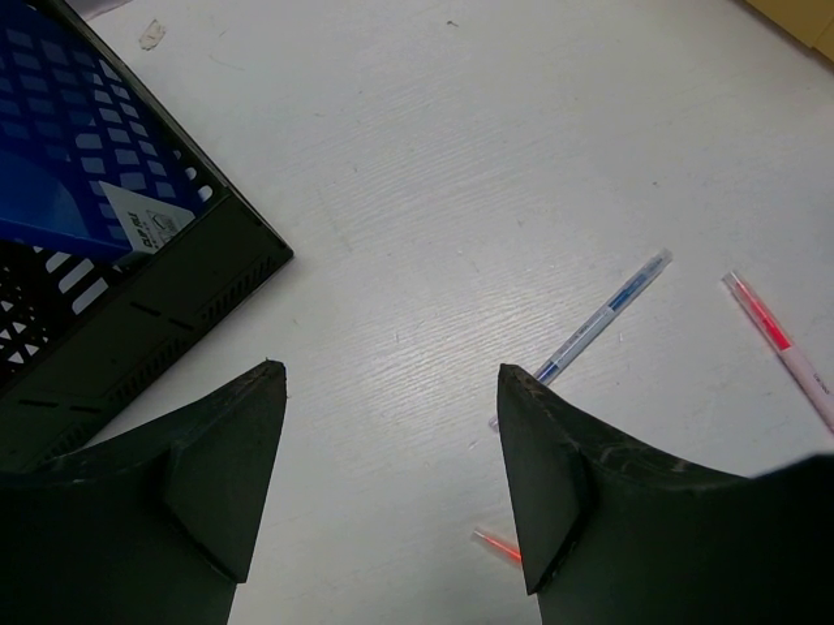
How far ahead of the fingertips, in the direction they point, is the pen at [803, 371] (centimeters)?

7.7 cm.

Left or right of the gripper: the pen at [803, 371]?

Right.

